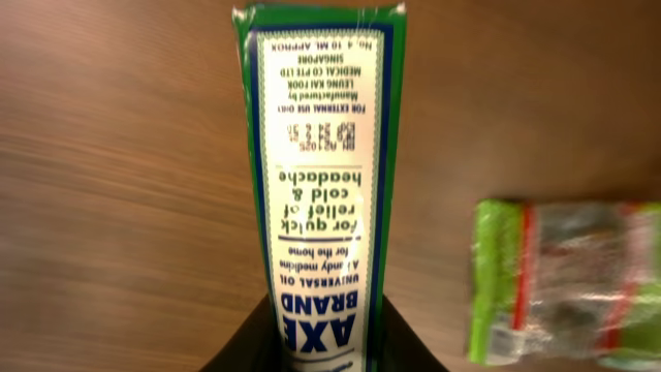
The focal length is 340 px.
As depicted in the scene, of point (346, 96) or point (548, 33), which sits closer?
point (346, 96)

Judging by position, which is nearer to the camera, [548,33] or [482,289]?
[548,33]

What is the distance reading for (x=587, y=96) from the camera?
0.222 m

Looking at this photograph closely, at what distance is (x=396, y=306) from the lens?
0.256 meters

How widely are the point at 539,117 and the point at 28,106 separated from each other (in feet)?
1.018

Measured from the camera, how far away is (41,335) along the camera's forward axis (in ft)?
0.746

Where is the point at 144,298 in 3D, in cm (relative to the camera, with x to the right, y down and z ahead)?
(-12.6, 7.8, 22.8)

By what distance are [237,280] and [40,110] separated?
15.3cm

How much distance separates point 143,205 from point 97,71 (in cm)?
8.0

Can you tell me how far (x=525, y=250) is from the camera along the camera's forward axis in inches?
9.15

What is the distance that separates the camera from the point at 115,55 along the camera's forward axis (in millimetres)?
181

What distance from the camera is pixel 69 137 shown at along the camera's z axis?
19.1 cm

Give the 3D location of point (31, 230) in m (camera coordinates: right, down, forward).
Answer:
(-0.183, 0.028, 0.205)

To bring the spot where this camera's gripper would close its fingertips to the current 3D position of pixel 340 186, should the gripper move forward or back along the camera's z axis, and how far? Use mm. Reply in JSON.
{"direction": "back", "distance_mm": 31}

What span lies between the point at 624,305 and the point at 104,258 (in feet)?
1.206

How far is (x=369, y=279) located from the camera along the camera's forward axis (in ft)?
0.229

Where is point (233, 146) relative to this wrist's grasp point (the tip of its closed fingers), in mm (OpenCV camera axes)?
(-57, -59, 109)

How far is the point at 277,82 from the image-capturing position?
0.061 m

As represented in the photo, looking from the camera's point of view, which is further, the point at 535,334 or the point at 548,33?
the point at 535,334

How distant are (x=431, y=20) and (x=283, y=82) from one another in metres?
0.171

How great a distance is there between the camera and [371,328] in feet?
0.240

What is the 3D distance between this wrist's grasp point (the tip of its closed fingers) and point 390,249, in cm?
15.2

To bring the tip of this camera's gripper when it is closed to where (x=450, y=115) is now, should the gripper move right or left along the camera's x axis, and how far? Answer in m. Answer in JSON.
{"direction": "right", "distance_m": 0.080}

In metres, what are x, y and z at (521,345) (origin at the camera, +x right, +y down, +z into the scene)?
(0.149, 0.123, 0.255)

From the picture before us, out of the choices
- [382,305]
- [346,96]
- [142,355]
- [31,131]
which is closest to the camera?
[346,96]

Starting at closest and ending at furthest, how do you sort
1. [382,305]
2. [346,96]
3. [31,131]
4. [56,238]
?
[346,96] < [382,305] < [31,131] < [56,238]
